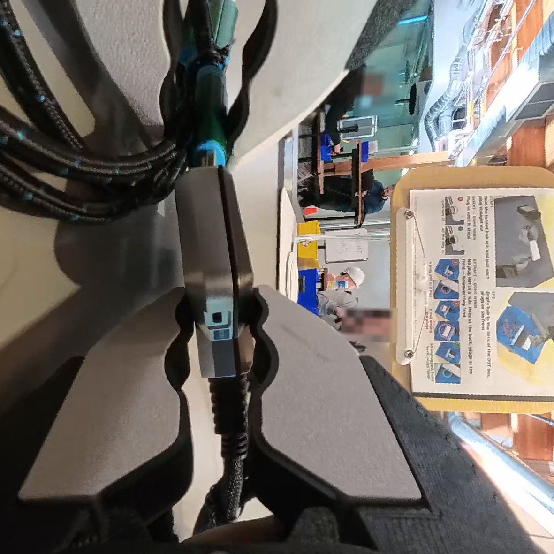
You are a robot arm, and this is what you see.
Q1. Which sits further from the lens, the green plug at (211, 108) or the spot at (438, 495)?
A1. the green plug at (211, 108)

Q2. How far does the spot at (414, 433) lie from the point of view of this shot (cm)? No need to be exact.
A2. approximately 8 cm

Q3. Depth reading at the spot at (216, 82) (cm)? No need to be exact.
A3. approximately 13 cm

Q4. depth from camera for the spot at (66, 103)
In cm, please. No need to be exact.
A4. approximately 11 cm

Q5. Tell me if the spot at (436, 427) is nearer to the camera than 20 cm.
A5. yes

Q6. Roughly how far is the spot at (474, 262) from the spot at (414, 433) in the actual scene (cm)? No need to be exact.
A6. approximately 54 cm

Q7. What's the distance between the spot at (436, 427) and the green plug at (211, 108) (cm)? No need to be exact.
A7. approximately 11 cm

